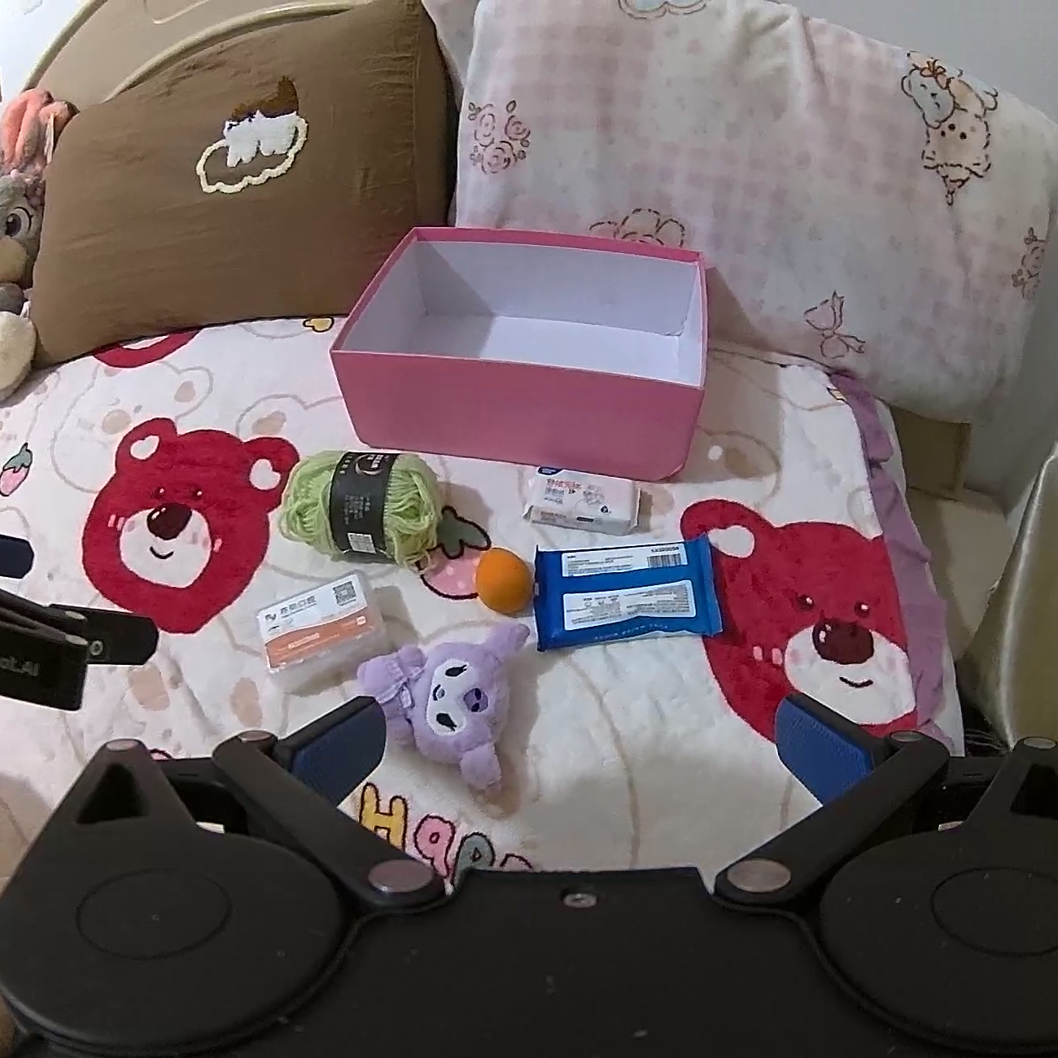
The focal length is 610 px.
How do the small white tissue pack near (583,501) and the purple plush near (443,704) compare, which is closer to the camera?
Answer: the purple plush
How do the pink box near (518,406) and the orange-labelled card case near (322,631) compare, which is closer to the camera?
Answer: the orange-labelled card case
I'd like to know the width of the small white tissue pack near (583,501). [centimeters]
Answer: approx. 4.7 cm
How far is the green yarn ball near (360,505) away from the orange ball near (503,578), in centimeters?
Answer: approx. 11.6 cm
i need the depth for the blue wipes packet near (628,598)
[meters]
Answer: approx. 0.418 m
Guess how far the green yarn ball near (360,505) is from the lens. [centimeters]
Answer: approx. 41.1 cm
